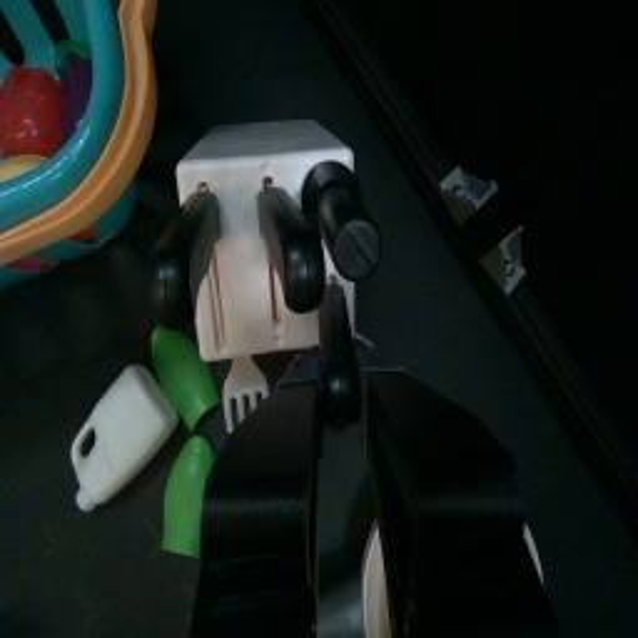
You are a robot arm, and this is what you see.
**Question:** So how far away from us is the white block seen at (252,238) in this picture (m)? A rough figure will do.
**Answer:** 0.16

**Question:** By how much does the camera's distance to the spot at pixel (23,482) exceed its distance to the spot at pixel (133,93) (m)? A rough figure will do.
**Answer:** 0.09

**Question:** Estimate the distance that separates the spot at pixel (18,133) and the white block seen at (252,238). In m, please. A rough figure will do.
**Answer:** 0.21

